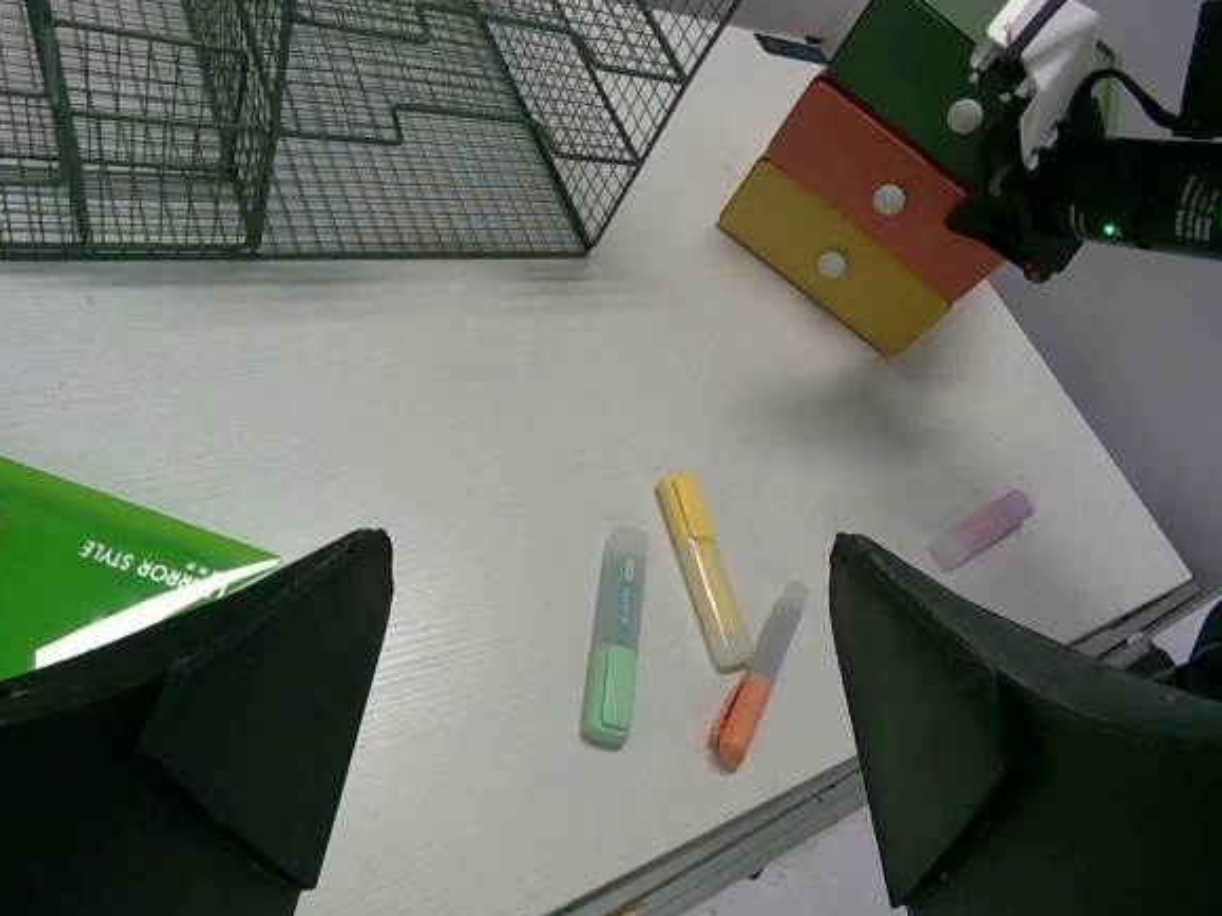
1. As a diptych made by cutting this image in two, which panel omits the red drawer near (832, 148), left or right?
left
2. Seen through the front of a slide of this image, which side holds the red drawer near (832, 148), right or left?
right
